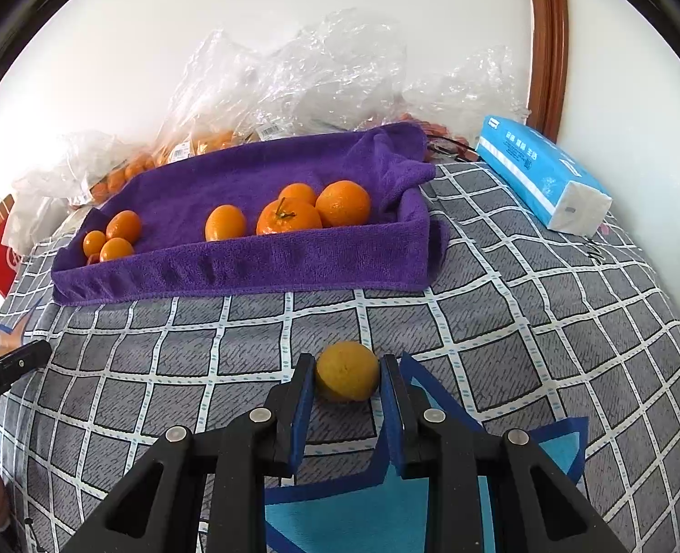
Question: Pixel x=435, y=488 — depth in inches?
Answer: 2.0 in

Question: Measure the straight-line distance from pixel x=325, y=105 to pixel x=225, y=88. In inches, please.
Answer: 7.0 in

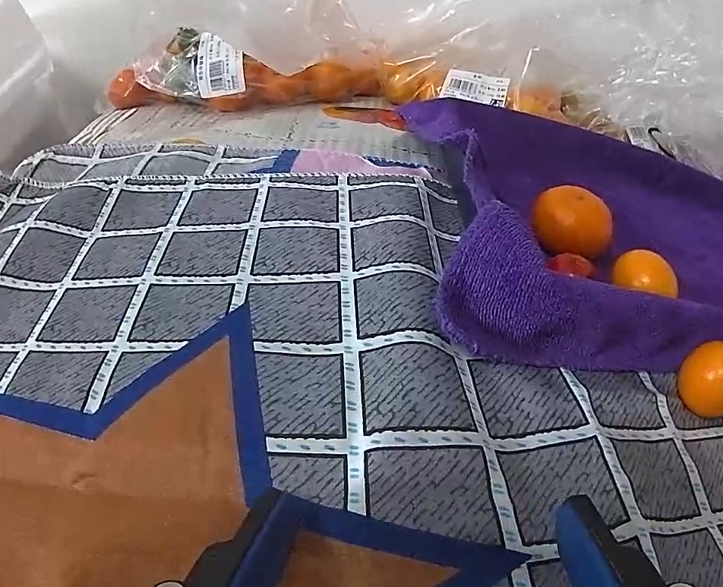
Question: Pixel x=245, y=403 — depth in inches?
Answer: 5.3 in

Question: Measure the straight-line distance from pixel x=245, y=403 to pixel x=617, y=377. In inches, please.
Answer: 5.5 in

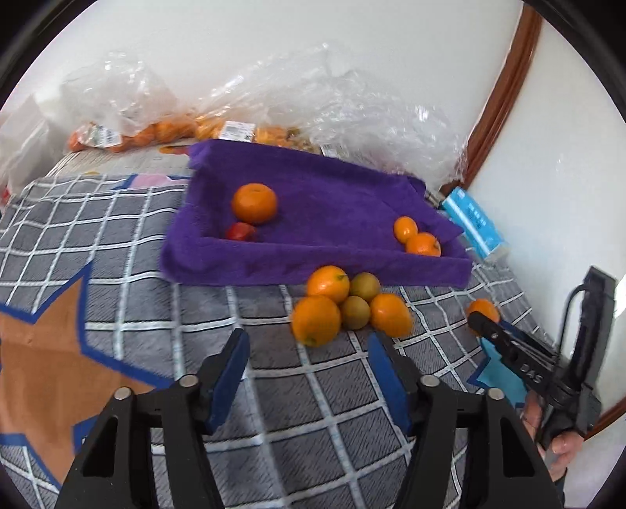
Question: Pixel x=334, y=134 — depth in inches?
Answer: 13.9 in

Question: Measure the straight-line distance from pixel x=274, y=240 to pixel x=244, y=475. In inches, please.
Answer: 7.2 in

